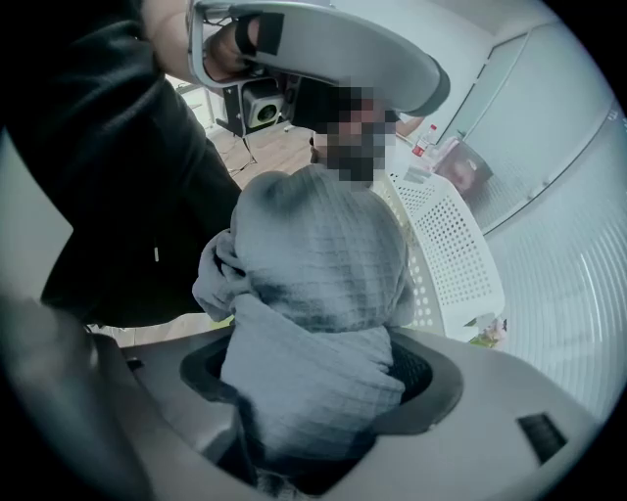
I want the one farther from the camera, point (x=306, y=156) or point (x=283, y=282). Answer: point (x=306, y=156)
Is point (x=316, y=301) out past 0.1 m from the camera? Reply YES or NO. Answer: NO
From the camera, how far is point (x=301, y=291)? Answer: about 0.07 m
I need to know: is point (x=241, y=165) over 1.2 m from the camera? Reply YES or NO. Answer: YES
What's the distance to point (x=226, y=158) from the camera position? Answer: about 1.50 m
I want to know how far point (x=306, y=156) is from point (x=244, y=158). Answer: about 0.77 m
Quick one: depth of point (x=244, y=158)? Answer: about 1.53 m
need distance point (x=301, y=291) to point (x=241, y=165) Answer: about 1.94 m
